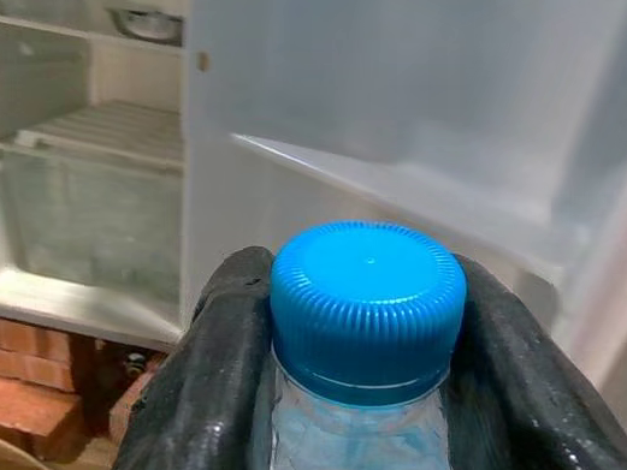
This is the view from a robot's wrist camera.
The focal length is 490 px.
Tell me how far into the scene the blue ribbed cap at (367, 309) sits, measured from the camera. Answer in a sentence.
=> Seen from the camera, the blue ribbed cap at (367, 309) lies at a depth of 0.063 m.
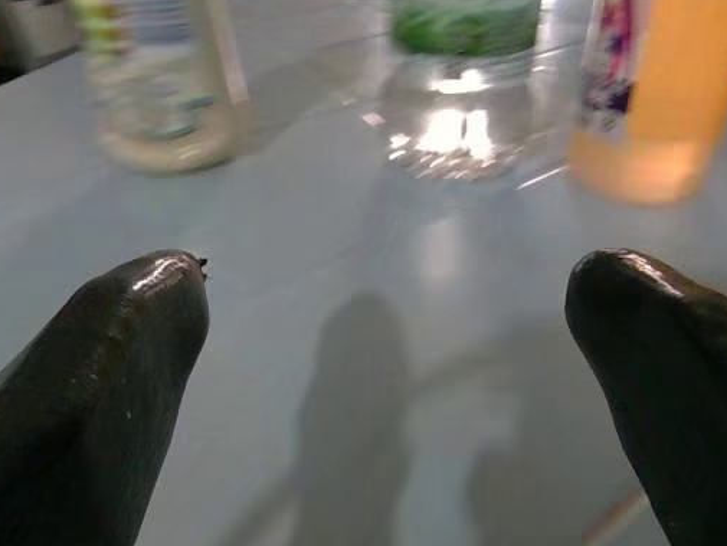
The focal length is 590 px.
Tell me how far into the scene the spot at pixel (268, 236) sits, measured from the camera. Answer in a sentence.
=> Seen from the camera, the spot at pixel (268, 236) lies at a depth of 0.238 m.
